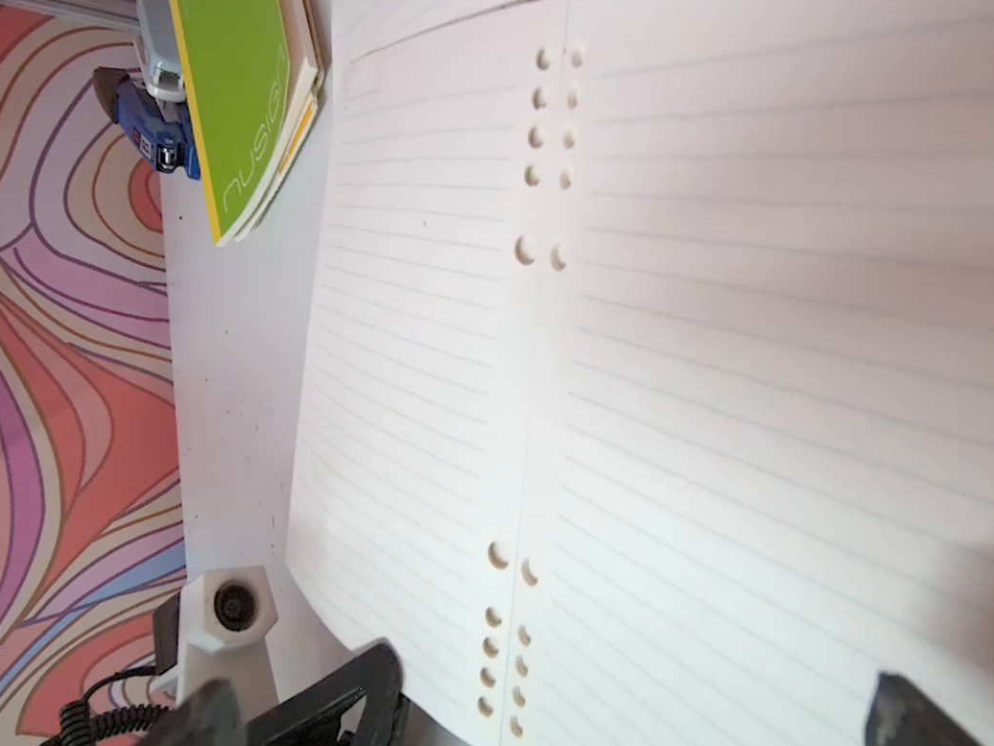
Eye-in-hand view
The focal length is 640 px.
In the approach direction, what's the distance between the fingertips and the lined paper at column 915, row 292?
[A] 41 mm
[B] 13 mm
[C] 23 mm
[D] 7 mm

[A] 41 mm

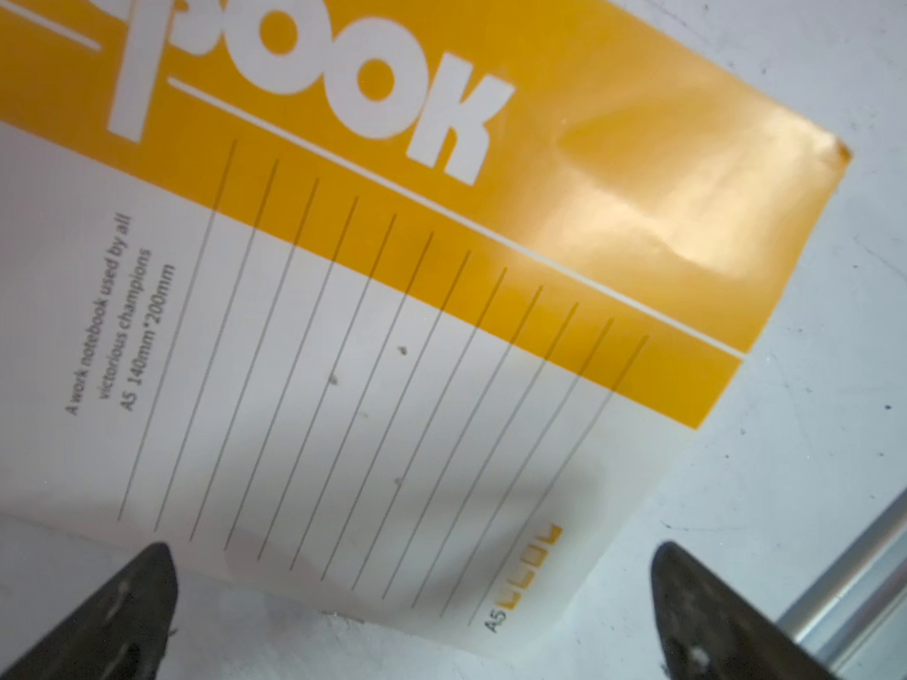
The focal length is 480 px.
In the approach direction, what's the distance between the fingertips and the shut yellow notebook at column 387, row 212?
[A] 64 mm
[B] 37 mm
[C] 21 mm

[B] 37 mm

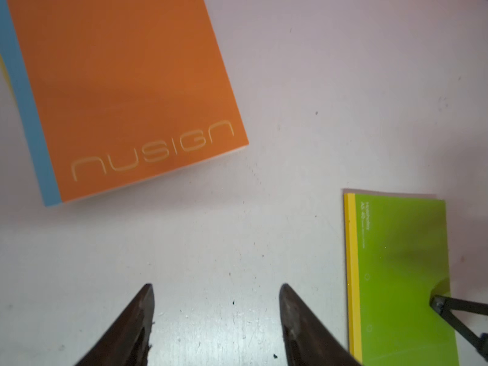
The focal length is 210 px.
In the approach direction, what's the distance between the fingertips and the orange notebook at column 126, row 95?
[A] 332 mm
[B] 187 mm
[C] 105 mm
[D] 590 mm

[C] 105 mm

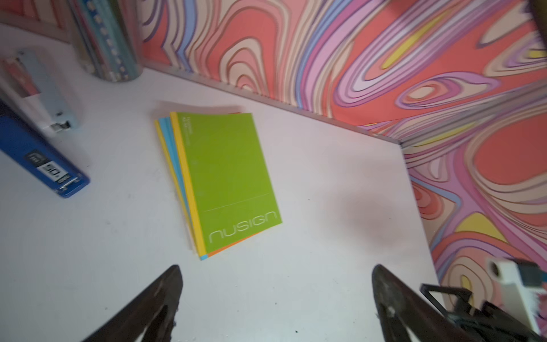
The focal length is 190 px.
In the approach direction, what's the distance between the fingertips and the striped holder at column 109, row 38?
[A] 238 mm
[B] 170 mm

[A] 238 mm

